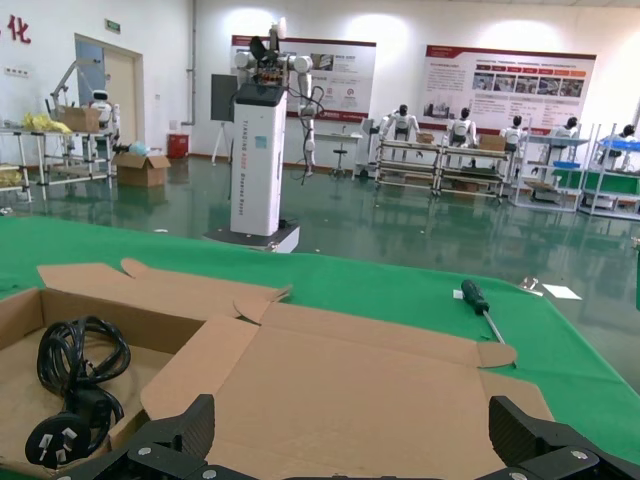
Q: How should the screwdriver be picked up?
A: Grip it by its thick handle and keep the tip pointed away from people.
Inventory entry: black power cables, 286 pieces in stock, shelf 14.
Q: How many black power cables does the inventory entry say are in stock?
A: 286 pieces
Q: need distance the point at [414, 132] to the screwdriver at [478, 304]
Measure in meters. Tell me briefly.
A: About 6.18 m apart.
Q: Guess how far the point at [106, 100] is from the lens. Measure in meters. Tell me briefly.
A: The point at [106, 100] sits about 5.11 m away.
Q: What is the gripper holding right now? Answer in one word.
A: Nothing
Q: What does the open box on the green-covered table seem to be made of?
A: It seems to be made of brown cardboard.
